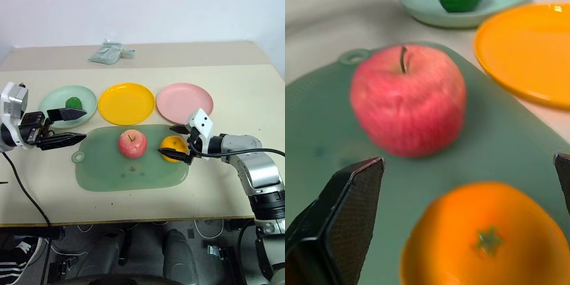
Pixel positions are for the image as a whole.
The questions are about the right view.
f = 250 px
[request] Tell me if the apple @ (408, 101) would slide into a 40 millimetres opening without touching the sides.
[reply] no
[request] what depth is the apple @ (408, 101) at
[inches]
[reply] 5.6 inches
